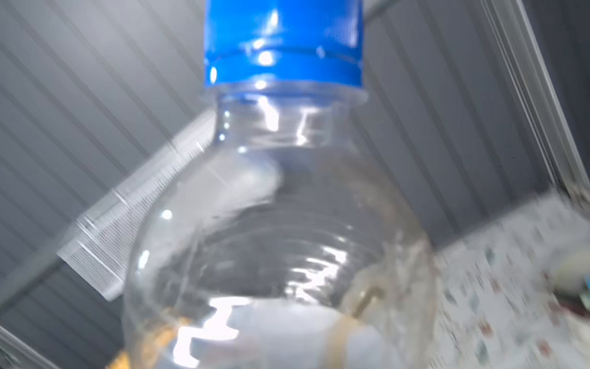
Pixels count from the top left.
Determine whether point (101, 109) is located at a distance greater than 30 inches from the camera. No
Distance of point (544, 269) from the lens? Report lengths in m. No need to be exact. 0.54 meters.
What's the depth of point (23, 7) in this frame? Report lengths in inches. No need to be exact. The camera is 20 inches from point (23, 7).
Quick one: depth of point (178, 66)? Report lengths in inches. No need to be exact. That's 22 inches.
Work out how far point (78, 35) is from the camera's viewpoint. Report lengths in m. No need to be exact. It's about 0.53 meters away.
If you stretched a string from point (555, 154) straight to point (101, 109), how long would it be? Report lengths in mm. That's roughly 795 millimeters.
